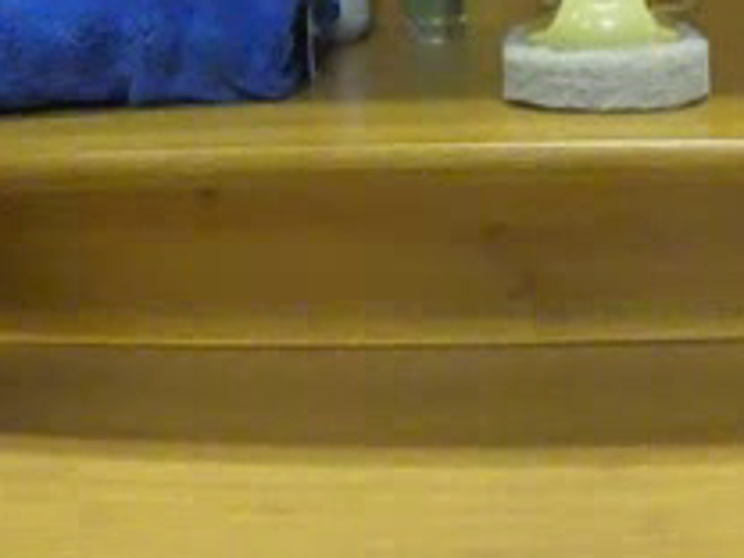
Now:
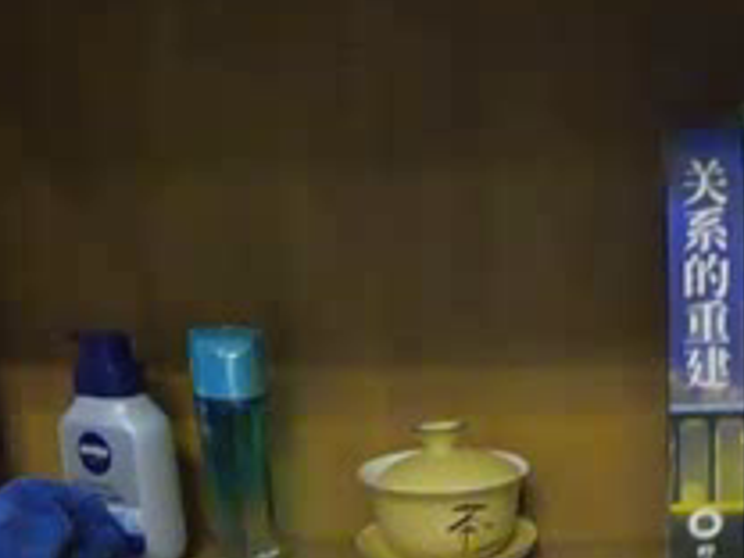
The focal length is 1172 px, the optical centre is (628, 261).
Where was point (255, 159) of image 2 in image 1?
out of view
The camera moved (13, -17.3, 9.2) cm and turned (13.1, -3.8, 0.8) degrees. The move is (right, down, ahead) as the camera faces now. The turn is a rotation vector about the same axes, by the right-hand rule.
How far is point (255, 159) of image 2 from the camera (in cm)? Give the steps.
Same point in image 1: out of view, so can't triangulate
Depth by eye ≈ 61.6 cm
